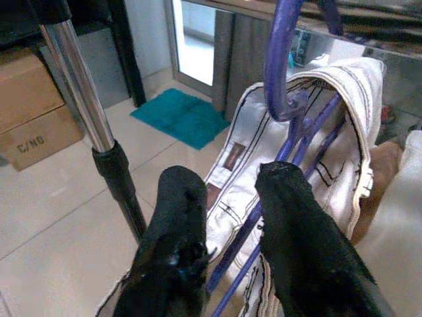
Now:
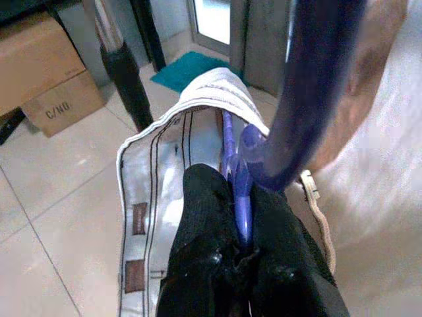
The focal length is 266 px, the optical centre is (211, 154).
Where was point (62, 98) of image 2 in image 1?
[38, 131]
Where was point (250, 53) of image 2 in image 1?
[229, 96]
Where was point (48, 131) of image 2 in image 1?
[19, 165]
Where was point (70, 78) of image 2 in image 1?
[48, 113]
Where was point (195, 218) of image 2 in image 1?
on the gripper
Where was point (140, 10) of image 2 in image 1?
[123, 49]
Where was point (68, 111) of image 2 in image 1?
[42, 144]
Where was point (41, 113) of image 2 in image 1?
[12, 146]
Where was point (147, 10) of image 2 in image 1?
[130, 49]
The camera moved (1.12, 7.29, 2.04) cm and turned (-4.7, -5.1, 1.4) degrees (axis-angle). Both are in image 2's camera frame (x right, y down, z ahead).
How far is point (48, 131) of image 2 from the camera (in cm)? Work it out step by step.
In image 1: (19, 165)
Lens distortion: small
Corrected for the turn = (19, 165) rotated by (4.7, 5.1, -1.4) degrees = (53, 147)
Disparity in y = 147 - 131 = 16 px
Pixels from centre = 147 - 154 = -7 px
Depth = (focal length * move down - pixels from centre * move ahead) / disparity = (266 * 7.29 - (-7) * 2.04) / 16 = (1939.14 - (-14.28)) / 16 = 1953.42 / 16 = 122.1 cm
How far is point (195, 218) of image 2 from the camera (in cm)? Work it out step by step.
In image 1: it moves with the camera, so can't triangulate
Depth by eye: about 6.5 cm
